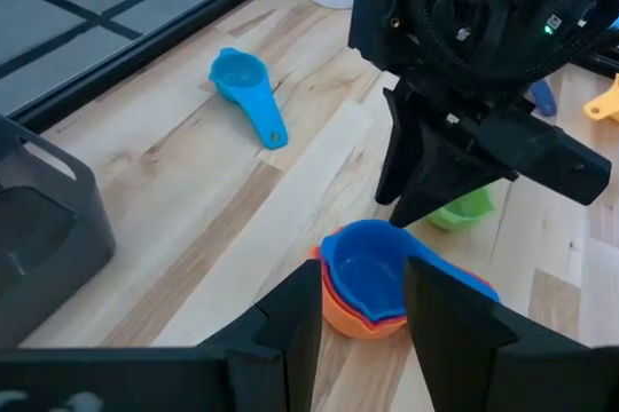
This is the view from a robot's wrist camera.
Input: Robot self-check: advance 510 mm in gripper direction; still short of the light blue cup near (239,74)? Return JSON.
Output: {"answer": false}
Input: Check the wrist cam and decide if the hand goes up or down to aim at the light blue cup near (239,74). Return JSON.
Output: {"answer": "up"}
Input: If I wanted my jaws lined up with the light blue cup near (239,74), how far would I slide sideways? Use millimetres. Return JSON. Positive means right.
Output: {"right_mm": -115}
